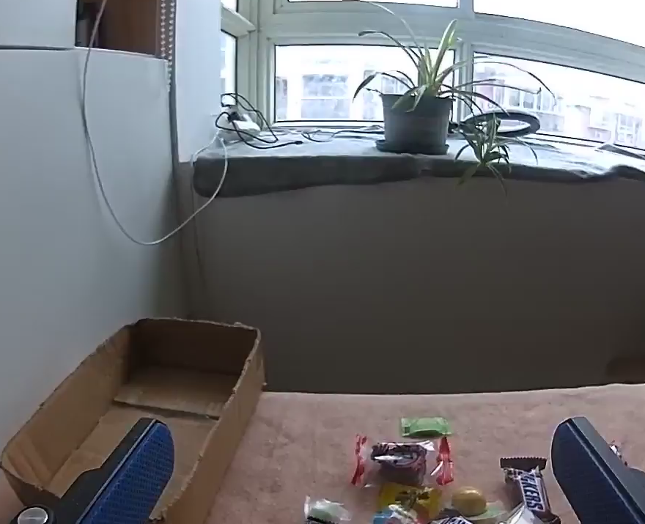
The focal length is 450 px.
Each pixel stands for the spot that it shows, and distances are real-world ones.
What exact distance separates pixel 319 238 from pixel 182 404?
477 mm

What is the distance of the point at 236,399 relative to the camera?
14.74 inches

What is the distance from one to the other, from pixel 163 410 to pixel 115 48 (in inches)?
26.32

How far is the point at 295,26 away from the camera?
140.1cm

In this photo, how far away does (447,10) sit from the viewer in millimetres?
1344

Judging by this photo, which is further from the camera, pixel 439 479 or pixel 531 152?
pixel 531 152

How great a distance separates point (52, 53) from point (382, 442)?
0.557 m

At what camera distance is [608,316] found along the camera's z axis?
87.3 cm

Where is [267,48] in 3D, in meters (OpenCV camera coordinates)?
(-0.200, -0.740, 1.433)

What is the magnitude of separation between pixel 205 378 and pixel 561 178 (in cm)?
72.3

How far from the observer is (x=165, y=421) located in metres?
0.415

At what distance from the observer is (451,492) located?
1.078 ft

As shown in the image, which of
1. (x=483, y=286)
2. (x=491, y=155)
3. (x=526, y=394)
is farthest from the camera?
(x=483, y=286)

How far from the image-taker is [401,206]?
820 mm

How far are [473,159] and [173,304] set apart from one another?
24.89 inches

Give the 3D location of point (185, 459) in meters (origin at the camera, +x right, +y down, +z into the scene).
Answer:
(-0.128, 0.176, 0.369)

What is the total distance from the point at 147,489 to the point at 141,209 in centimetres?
67.4

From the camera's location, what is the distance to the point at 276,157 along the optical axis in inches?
31.91

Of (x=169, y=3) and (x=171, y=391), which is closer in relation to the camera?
(x=171, y=391)

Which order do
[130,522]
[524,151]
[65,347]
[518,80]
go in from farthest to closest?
[518,80] > [524,151] > [65,347] > [130,522]

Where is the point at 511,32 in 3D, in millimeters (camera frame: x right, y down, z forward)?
(641, -822, 1343)

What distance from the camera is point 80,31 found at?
66.2 centimetres
